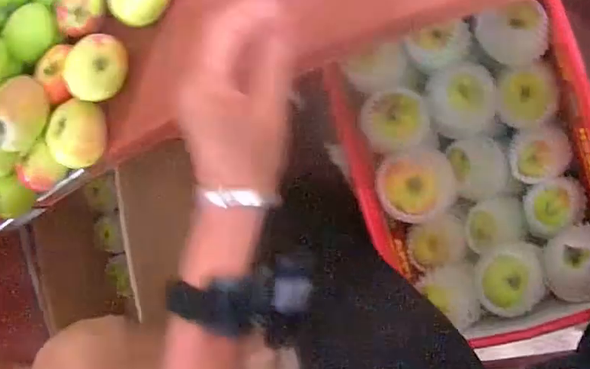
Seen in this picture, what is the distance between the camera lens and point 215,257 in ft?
0.87

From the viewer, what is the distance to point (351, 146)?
514 mm

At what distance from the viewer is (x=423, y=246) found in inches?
21.46

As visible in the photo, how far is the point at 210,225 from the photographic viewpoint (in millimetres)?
266

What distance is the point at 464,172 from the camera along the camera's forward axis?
518 mm

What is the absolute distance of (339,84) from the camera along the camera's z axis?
520 millimetres

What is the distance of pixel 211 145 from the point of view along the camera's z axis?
0.874 ft

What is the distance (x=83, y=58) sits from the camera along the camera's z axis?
0.38 metres

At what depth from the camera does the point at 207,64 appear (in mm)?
264
